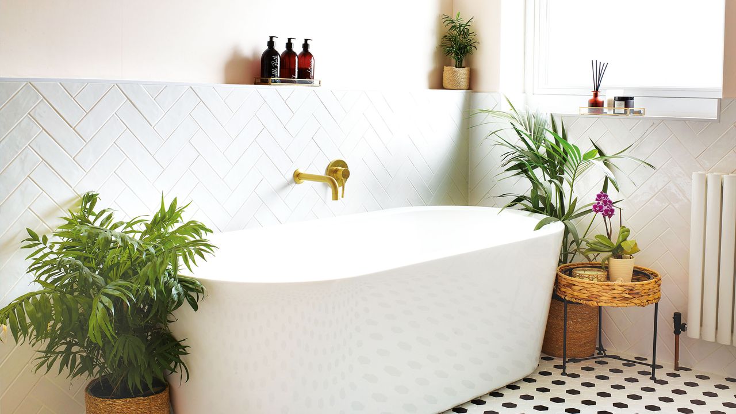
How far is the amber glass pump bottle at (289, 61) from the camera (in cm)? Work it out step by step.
Opposite edges: (289, 37), (288, 79)
Actual span: about 17.8 cm
Apparent span = sqrt((289 - 288)^2 + (79 - 37)^2) = 42 px
Focal length: about 700 px
Distance from the camera = focal length * actual span / apparent span = 700 * 17.8 / 42 = 296.7 cm
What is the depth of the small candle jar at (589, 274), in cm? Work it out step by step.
Opposite edges: (571, 272), (607, 275)
Actual span: about 15.8 cm
Apparent span = sqrt((607 - 571)^2 + (275 - 272)^2) = 36 px
Distance from the camera = focal length * actual span / apparent span = 700 * 15.8 / 36 = 307.2 cm
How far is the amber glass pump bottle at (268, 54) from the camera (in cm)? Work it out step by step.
Opposite edges: (270, 35), (269, 78)
Actual span: about 17.9 cm
Apparent span = sqrt((270 - 269)^2 + (78 - 35)^2) = 43 px
Distance from the camera = focal length * actual span / apparent span = 700 * 17.9 / 43 = 291.4 cm
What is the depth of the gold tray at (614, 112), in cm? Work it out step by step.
Opposite edges: (578, 110), (646, 111)
Actual span: about 30.9 cm
Apparent span = sqrt((646 - 578)^2 + (111 - 110)^2) = 68 px
Distance from the camera = focal length * actual span / apparent span = 700 * 30.9 / 68 = 318.1 cm
